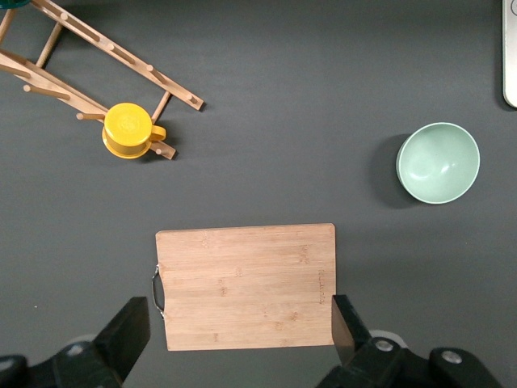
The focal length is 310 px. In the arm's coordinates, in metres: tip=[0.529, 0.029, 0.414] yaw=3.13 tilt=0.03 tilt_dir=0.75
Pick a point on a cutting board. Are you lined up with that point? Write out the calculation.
Cutting board: pixel (255, 286)
Spot straight below the gripper: (260, 206)
Offset right in the image ≈ -0.012 m
Offset up in the image ≈ -0.151 m
Image right, in the arm's axes = (cos(yaw), sin(yaw)) = (cos(3.13), sin(3.13)) = (-1.000, 0.012)
Image up, in the arm's axes = (-sin(yaw), cos(yaw)) = (-0.012, -1.000)
Move = offset right * image right + offset up * image up = -0.012 * (-1.000, 0.012) + (-0.151) * (-0.012, -1.000) = (0.014, 0.151) m
Goal = tip + move = (0.529, 0.029) + (0.014, 0.151) = (0.543, 0.180) m
Distance to move = sqrt(0.014^2 + 0.151^2) = 0.152 m
Lined up (within 0.02 m)? 0.152 >= 0.02, so no
